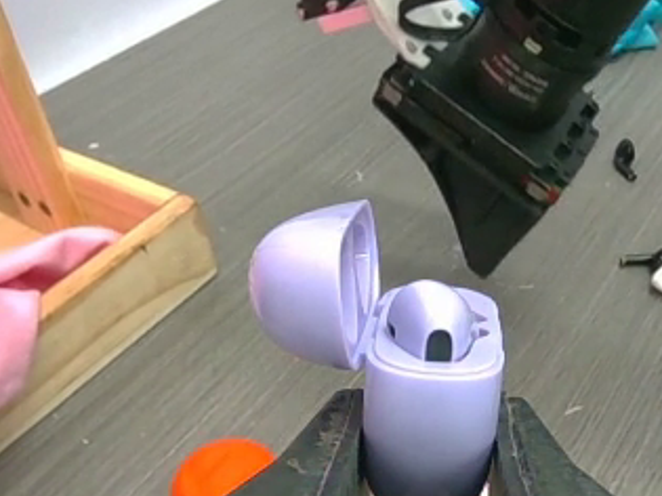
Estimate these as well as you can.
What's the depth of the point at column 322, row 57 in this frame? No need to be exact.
73 cm

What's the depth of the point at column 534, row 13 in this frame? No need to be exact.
33 cm

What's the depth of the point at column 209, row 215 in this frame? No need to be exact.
56 cm

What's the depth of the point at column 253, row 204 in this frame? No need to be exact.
56 cm

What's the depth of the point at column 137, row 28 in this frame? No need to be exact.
81 cm

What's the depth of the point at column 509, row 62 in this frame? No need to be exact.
35 cm

